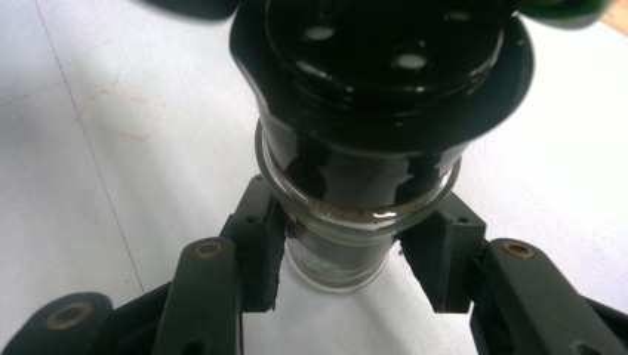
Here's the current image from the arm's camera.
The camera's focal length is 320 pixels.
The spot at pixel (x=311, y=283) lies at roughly 121 mm from the camera.
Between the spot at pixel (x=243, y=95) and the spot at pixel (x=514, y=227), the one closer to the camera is the spot at pixel (x=514, y=227).
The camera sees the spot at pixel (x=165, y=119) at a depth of 165 mm.
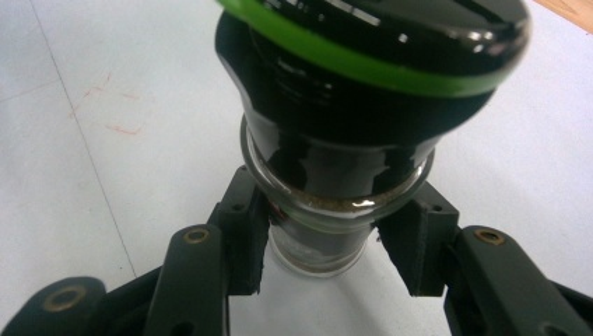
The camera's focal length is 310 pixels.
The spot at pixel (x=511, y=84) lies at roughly 175 mm from the camera.
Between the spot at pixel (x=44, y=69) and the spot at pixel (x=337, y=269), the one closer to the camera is the spot at pixel (x=337, y=269).
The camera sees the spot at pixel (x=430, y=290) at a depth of 76 mm.
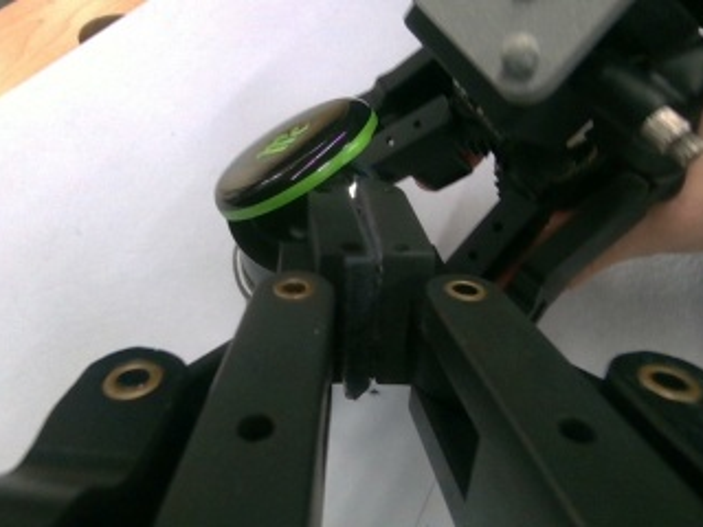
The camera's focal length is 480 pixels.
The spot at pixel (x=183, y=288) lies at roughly 213 mm from the camera.
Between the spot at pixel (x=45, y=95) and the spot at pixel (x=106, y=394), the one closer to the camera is the spot at pixel (x=106, y=394).
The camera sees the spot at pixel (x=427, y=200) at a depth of 259 mm.
